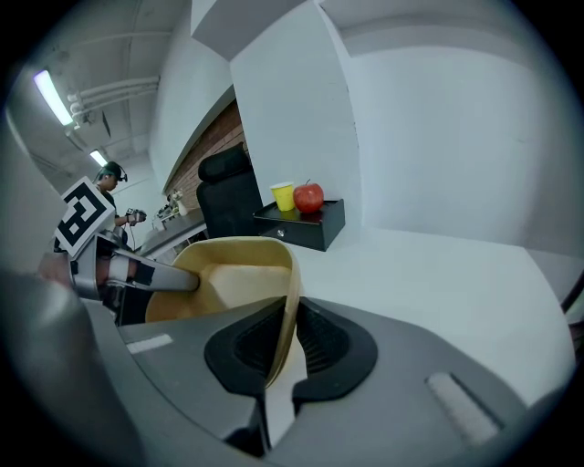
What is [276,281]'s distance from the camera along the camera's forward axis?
13.4cm

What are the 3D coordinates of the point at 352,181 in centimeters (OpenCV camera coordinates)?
(15.2, -12.7, 32.3)

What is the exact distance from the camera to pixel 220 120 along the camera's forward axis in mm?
754

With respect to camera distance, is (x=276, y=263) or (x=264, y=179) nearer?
(x=276, y=263)

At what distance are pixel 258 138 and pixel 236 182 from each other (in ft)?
1.162

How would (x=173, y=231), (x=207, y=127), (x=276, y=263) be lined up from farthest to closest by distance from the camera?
(x=173, y=231)
(x=207, y=127)
(x=276, y=263)

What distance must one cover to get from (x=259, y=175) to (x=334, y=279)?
0.470m

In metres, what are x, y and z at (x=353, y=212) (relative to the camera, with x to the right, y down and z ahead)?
(0.167, -0.052, 0.359)

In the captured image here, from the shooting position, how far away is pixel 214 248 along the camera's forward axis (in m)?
0.155

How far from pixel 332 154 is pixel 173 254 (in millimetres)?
3593

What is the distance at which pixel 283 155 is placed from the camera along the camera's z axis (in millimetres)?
412

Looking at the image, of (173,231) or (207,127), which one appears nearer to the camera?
(207,127)

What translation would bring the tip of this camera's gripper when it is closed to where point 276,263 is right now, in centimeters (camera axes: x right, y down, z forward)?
(-0.9, -2.0, 3.3)

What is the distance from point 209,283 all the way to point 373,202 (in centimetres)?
38.2

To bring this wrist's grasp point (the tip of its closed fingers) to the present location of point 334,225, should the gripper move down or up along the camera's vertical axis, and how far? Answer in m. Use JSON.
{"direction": "up", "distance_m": 0.066}

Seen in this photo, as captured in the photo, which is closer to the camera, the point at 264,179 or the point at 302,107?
the point at 302,107

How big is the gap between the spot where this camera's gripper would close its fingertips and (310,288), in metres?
0.137

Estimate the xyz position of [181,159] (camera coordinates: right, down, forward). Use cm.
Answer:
(-139.5, -90.1, 133.2)

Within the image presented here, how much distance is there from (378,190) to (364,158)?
8.5 cm

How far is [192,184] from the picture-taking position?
161.5 centimetres

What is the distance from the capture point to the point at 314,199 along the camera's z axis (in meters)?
0.316

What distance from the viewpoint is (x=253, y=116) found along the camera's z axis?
1.315 feet

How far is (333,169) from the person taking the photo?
13.36 inches

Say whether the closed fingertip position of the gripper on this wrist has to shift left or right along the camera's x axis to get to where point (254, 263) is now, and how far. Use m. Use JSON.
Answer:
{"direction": "left", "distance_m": 0.036}

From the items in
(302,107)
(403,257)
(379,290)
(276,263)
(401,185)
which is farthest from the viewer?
(302,107)

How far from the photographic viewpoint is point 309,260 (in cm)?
29.5

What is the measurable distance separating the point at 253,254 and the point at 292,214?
22.9cm
